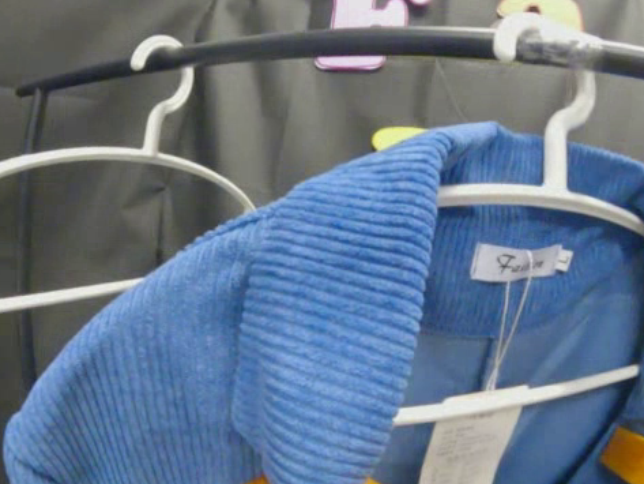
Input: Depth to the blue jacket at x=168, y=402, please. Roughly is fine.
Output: about 5in
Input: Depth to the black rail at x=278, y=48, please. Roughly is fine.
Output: about 9in
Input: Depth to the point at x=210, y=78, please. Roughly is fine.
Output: about 45in
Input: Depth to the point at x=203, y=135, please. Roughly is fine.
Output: about 45in
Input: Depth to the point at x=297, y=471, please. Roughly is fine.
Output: about 4in
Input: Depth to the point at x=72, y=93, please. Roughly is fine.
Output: about 34in
